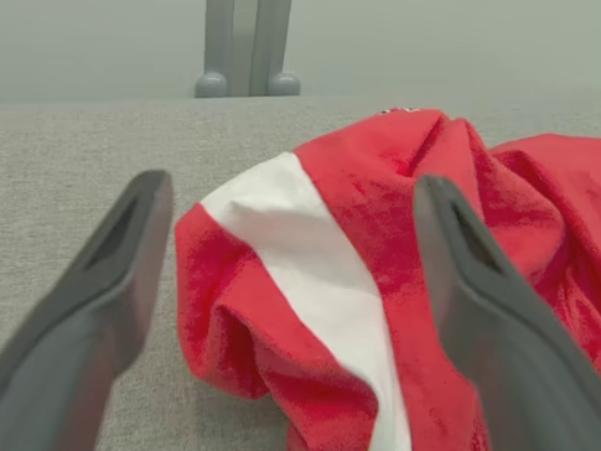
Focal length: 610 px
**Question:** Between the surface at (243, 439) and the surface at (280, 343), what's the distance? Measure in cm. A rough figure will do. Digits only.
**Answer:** 6

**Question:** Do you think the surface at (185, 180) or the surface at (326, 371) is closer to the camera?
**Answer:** surface at (326, 371)

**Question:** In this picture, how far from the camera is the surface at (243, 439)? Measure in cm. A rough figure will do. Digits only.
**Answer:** 22

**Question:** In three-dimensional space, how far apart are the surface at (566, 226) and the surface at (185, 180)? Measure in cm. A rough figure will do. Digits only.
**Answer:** 19

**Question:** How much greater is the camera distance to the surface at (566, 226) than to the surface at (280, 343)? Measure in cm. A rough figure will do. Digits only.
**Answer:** 8

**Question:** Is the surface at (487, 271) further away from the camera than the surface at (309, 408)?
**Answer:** no

